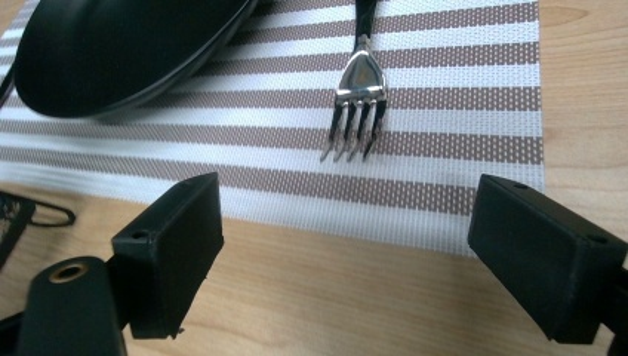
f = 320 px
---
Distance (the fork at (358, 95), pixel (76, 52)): 0.219m
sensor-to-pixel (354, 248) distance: 0.126m
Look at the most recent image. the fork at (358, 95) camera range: 0.146m
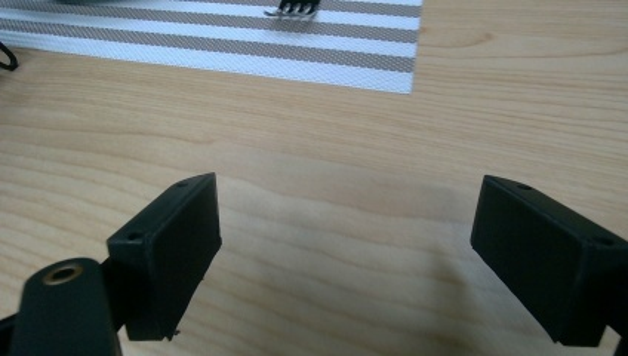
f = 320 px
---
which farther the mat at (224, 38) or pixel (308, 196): the mat at (224, 38)
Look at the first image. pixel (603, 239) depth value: 0.061m
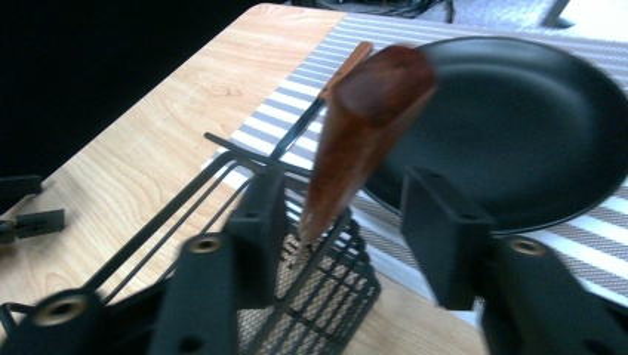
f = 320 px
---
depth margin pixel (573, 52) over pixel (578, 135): 0.063m
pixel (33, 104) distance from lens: 0.777m
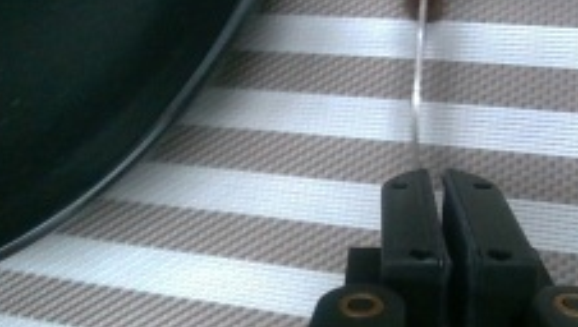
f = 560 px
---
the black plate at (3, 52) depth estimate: 0.172m
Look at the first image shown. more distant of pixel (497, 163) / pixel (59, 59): pixel (59, 59)
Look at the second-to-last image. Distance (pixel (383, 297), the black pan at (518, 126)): 0.175m
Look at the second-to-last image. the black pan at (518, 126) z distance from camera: 0.258m
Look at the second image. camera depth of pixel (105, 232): 0.130m
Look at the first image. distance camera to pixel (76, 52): 0.233m
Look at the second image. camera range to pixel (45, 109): 0.171m
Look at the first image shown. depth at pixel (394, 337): 0.111m
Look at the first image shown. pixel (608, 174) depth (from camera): 0.108m
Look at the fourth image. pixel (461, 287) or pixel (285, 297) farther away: pixel (285, 297)
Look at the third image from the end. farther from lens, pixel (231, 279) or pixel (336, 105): pixel (336, 105)
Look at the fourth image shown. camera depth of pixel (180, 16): 0.150m
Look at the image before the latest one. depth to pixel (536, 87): 0.270m
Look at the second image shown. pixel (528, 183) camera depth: 0.124m
